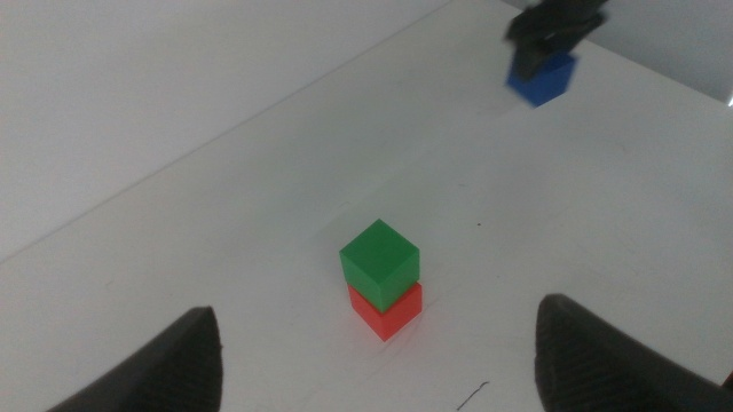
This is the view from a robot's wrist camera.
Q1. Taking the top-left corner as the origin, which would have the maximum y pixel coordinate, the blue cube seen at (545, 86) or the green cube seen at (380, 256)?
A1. the green cube

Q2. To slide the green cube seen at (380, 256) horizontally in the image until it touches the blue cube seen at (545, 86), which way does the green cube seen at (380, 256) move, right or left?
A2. right

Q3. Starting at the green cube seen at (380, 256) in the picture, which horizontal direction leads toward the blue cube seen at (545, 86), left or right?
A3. right

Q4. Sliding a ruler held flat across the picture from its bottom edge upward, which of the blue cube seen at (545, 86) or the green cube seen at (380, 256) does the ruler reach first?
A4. the green cube

